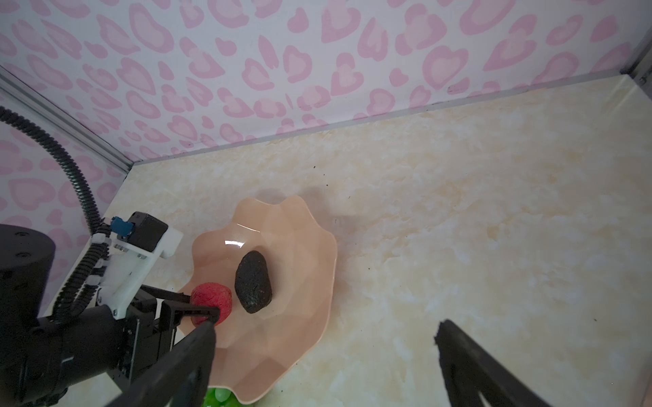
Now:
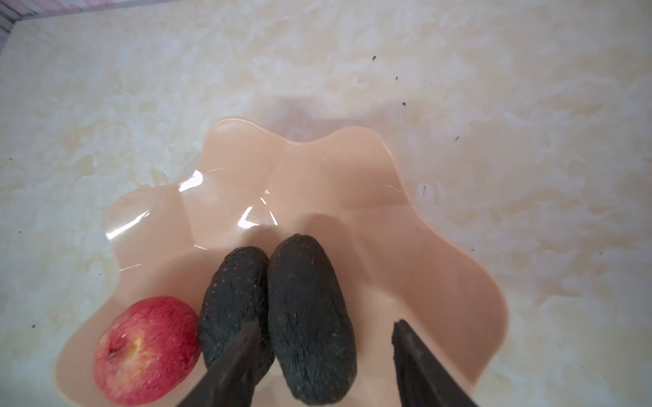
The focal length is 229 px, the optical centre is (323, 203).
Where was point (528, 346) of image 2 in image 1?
[379, 281]
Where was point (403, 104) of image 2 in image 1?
[327, 185]
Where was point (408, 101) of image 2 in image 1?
[328, 184]
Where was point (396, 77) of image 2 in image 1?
[324, 174]
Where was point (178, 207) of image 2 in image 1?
[222, 238]
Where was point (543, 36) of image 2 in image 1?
[383, 151]
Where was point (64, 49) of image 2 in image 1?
[160, 177]
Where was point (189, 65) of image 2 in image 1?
[227, 178]
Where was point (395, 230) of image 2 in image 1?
[312, 233]
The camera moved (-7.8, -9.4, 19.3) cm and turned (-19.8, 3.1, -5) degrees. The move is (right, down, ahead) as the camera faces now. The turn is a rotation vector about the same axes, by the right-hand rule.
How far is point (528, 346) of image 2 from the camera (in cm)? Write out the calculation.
Same point in image 1: (379, 281)
Lens distortion: small, but non-square pixels can throw off triangulation
Depth ≈ 14.9 cm
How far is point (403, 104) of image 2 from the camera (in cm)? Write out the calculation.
Same point in image 1: (327, 185)
Lens distortion: small
With the camera's turn undone = (327, 185) rotated by (19.8, -3.1, 5) degrees = (320, 100)
Disparity in x = 320 - 403 = -83 px
Pixels from centre = 320 - 323 = -3 px
Depth = (focal length × move right - pixels from centre × move ahead) / disparity = (229 × (-7.8) - (-3) × 19.3) / (-83) = (-1786.2 - (-57.9)) / (-83) = -1728.3 / (-83) = 20.8 cm
